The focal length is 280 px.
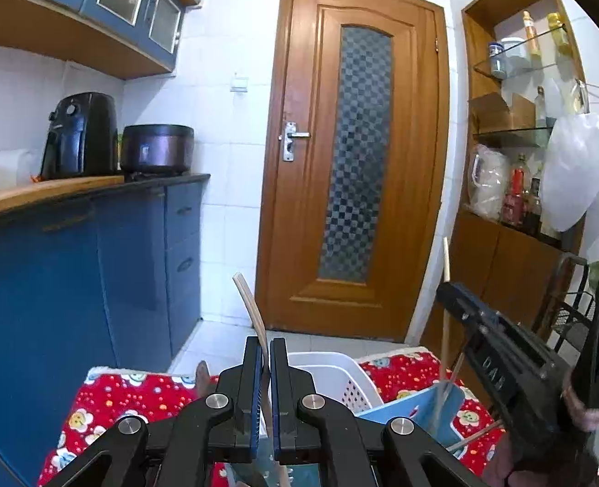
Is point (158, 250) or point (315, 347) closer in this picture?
point (158, 250)

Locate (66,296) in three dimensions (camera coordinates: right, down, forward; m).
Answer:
(-0.480, 0.099, 0.432)

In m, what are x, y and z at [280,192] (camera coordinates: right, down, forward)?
(-0.083, -0.233, 1.274)

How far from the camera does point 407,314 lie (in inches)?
56.59

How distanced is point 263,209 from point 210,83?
2.224 feet

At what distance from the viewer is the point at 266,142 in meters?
1.225

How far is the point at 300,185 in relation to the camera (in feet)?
4.162

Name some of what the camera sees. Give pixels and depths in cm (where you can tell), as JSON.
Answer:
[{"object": "clear plastic bin", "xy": [306, 485]}, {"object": "red flowered cloth", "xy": [114, 398], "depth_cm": 26.4}, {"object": "blue bin", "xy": [416, 416]}]

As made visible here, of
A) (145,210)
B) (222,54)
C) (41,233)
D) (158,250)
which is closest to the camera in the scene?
(41,233)

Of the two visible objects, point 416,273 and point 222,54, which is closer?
point 222,54

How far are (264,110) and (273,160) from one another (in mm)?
245

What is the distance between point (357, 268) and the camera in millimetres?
1387

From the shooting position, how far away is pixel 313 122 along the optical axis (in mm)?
1197

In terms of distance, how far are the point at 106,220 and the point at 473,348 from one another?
72.2cm

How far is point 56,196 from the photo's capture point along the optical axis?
1.214 ft

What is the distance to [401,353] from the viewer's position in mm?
447

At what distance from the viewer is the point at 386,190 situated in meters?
1.285

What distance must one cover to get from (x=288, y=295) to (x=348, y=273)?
317 millimetres
